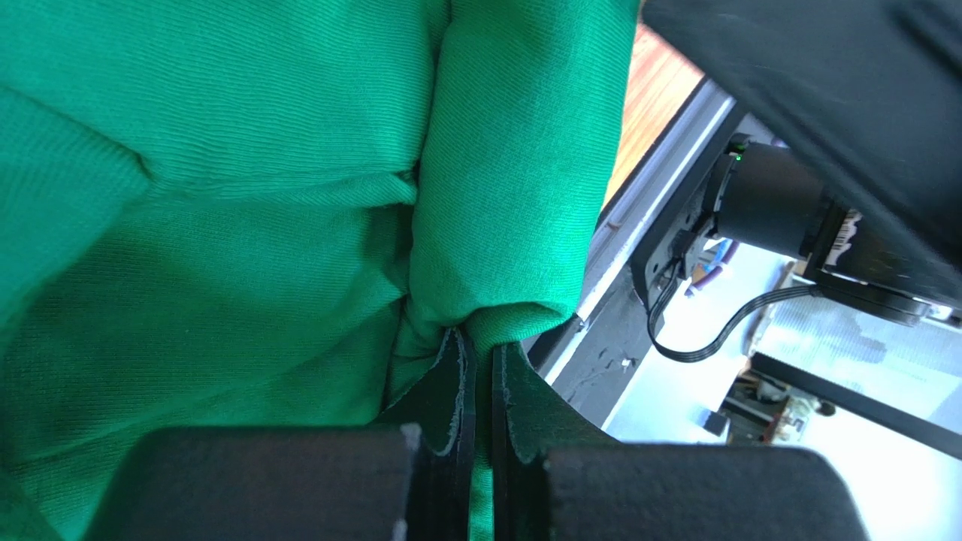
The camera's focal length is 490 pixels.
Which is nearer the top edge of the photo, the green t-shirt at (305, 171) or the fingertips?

The green t-shirt at (305, 171).

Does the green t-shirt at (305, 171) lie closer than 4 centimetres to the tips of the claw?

No.

